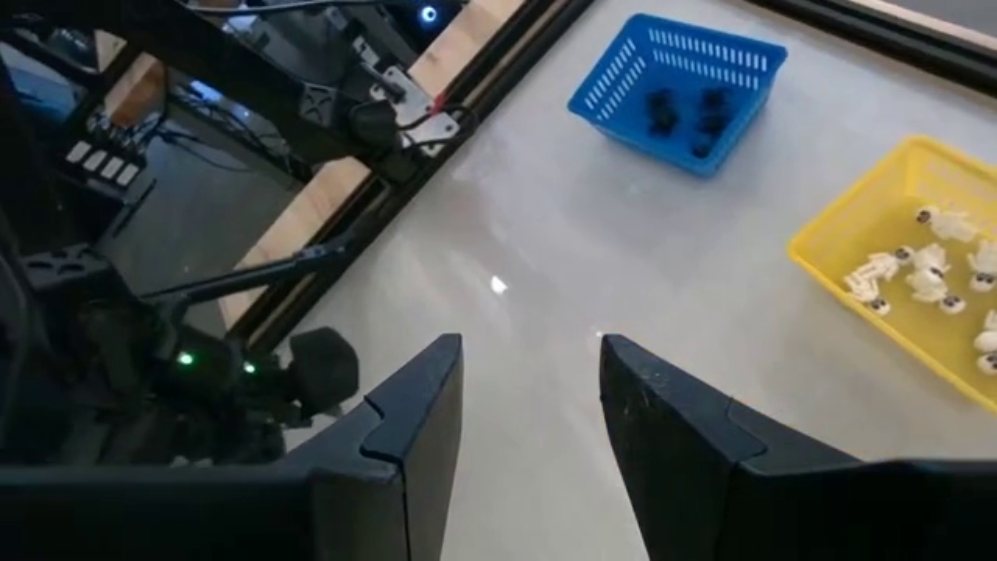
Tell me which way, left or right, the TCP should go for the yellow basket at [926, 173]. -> right
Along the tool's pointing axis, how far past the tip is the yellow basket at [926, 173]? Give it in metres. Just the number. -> 0.246
